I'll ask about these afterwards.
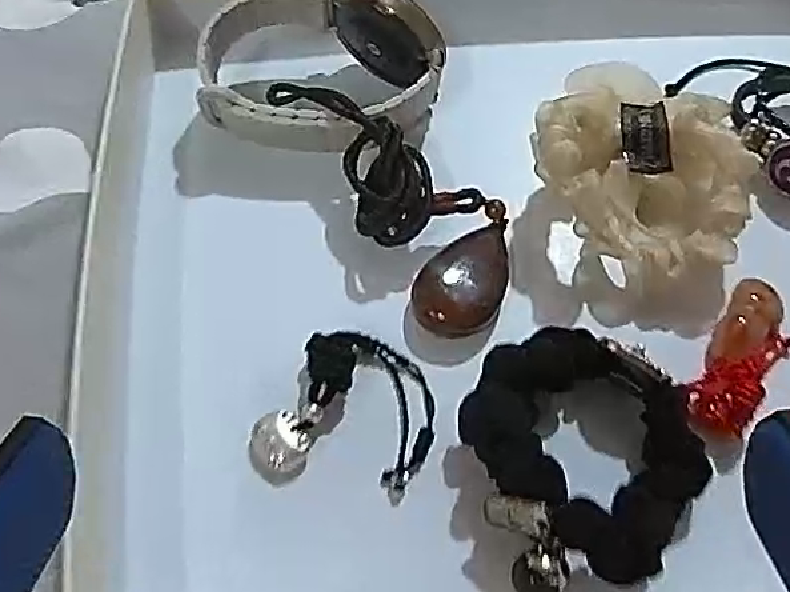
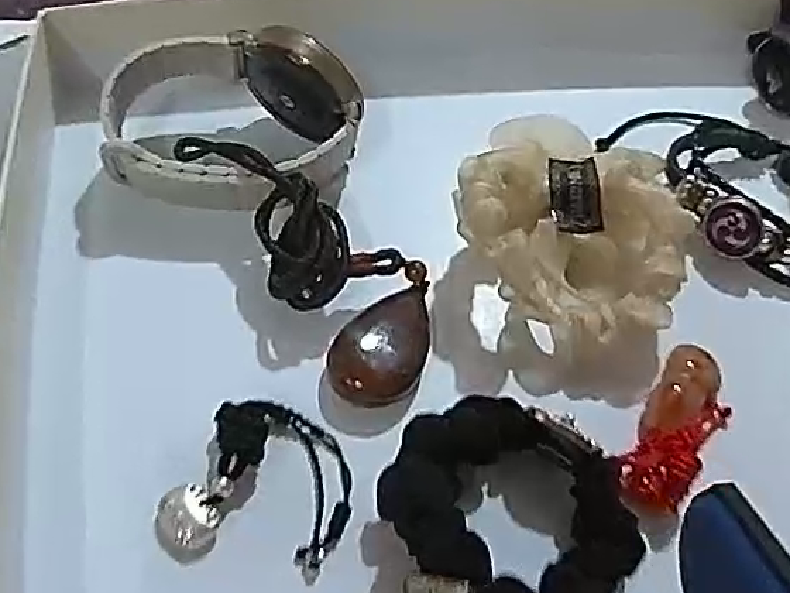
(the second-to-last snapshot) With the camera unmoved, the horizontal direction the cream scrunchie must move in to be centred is left.
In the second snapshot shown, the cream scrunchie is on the right.
